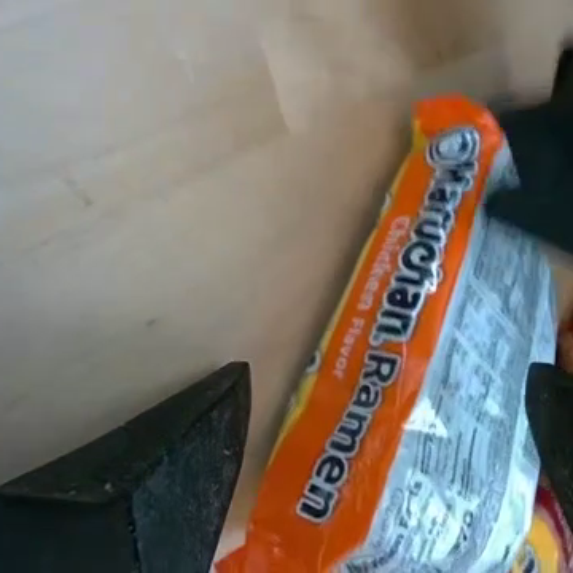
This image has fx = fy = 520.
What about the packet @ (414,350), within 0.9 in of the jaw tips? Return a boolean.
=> True
